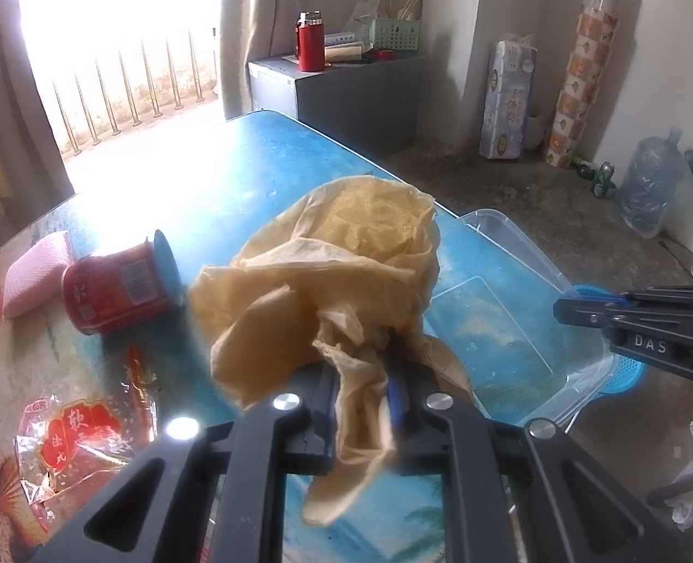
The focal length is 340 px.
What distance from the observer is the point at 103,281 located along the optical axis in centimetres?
19.9

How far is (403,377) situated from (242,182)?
0.343m

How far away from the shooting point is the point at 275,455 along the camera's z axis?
0.208 feet

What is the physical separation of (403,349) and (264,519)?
71mm

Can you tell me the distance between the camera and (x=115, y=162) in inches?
54.31

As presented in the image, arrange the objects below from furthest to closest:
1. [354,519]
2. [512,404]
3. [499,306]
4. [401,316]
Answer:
[499,306] > [512,404] > [354,519] > [401,316]

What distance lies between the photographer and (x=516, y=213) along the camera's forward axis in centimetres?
109.1

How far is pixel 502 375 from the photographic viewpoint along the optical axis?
227 millimetres

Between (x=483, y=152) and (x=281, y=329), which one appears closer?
(x=281, y=329)

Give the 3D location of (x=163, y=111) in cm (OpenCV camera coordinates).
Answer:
(-119.2, -105.7, 172.3)

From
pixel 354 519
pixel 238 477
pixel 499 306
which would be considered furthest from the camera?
pixel 499 306

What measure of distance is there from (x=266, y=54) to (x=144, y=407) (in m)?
1.223

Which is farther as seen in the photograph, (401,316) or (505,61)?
(505,61)

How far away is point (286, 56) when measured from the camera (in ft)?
3.266

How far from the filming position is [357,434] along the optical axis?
8.9 cm

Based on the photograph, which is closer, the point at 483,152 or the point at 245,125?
the point at 245,125

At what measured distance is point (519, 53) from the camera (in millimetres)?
962

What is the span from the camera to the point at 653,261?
0.938 metres

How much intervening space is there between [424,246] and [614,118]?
1.725m

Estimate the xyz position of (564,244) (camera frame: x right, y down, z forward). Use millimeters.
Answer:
(755, -117, 991)

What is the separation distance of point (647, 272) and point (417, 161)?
105.7 centimetres

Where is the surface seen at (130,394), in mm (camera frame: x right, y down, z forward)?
(-164, 87, 206)

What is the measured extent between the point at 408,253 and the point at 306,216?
38mm
